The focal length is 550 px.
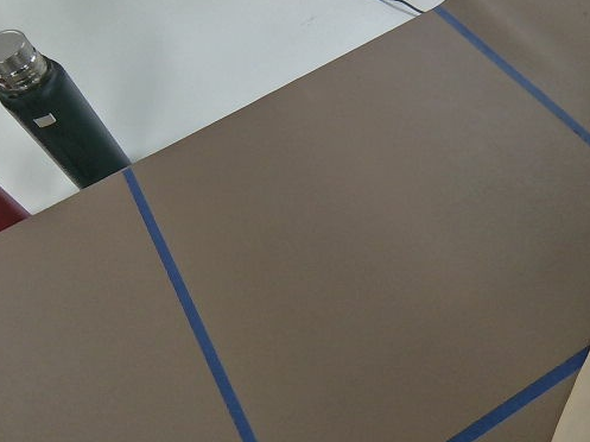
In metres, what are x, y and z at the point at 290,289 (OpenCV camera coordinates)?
(-0.004, 0.061, 0.493)

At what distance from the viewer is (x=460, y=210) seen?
50.2cm

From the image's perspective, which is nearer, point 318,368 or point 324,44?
point 318,368

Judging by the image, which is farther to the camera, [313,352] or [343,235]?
[343,235]

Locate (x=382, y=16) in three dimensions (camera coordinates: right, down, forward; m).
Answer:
(0.130, -0.303, 0.808)

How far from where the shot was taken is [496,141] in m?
0.534

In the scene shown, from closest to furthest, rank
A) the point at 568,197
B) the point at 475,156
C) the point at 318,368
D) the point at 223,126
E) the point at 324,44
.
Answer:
the point at 318,368, the point at 568,197, the point at 475,156, the point at 223,126, the point at 324,44

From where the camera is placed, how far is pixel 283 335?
47.2cm

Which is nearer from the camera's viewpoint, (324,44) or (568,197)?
(568,197)

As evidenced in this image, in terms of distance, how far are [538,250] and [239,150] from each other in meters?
0.311

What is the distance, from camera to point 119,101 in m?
0.808

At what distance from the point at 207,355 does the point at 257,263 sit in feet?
0.306

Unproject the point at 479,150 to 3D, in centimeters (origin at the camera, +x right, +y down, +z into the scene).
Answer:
(18.1, -6.9, 53.3)

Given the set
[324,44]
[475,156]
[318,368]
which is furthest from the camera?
[324,44]

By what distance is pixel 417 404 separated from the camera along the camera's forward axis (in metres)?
0.422

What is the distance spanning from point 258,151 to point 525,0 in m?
0.360

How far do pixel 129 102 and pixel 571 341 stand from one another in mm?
646

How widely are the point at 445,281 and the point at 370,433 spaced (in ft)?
0.462

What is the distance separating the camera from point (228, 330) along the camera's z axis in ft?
1.586

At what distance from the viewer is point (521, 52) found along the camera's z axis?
58.6 cm

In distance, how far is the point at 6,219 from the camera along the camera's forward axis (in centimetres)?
64.1

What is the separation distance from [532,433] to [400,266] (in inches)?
6.52

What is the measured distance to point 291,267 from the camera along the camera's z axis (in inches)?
19.83
